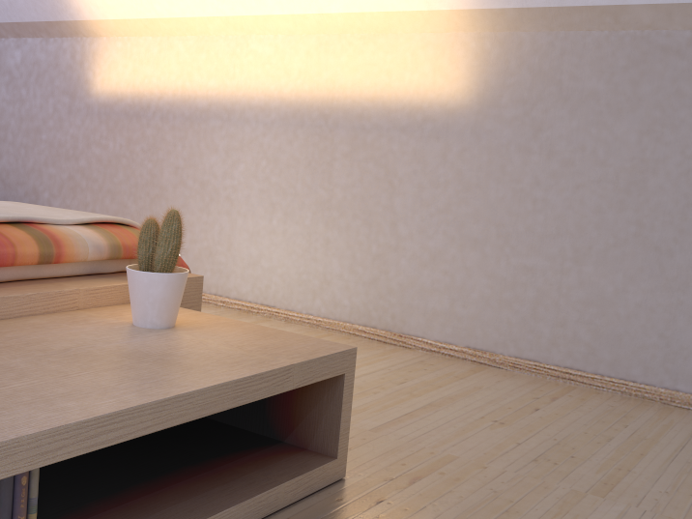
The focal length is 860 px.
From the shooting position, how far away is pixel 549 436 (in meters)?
2.45

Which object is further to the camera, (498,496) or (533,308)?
(533,308)

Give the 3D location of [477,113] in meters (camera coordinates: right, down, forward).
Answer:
(0.50, -0.55, 3.24)

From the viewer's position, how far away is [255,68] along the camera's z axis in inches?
148

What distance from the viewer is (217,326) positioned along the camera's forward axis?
2.02 metres

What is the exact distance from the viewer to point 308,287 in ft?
12.1

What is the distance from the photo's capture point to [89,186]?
4.37m

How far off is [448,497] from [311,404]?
1.19ft

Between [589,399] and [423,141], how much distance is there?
1.15 m

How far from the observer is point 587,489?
6.76ft

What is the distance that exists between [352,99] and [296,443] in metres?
1.89

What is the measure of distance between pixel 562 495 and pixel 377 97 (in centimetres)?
192

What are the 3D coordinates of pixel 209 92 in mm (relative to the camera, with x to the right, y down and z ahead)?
(-632, -773, 3918)

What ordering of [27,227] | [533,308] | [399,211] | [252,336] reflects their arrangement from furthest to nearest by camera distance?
[399,211] > [533,308] > [27,227] > [252,336]

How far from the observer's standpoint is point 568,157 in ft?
10.1

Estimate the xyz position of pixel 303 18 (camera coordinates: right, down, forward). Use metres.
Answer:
(-0.18, -1.01, 3.56)

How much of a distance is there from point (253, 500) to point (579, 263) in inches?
70.3

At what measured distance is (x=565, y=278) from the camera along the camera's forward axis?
10.2ft

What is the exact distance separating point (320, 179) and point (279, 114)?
355 mm

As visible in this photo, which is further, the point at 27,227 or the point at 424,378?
the point at 424,378

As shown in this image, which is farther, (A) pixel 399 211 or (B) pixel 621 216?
(A) pixel 399 211

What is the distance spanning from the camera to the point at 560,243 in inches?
122

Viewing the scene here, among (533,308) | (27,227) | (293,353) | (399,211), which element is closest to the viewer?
(293,353)
